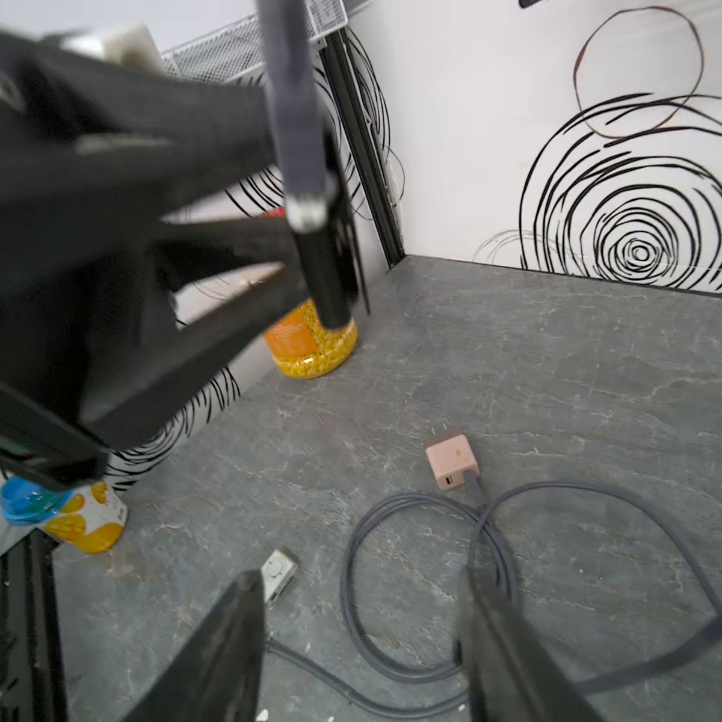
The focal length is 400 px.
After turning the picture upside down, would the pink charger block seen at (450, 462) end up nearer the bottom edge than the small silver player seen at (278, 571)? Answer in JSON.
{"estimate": "yes"}

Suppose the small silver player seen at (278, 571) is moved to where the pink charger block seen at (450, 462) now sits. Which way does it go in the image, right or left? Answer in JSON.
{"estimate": "right"}

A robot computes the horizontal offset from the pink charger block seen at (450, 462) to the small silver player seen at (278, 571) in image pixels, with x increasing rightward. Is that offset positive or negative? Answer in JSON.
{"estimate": "negative"}

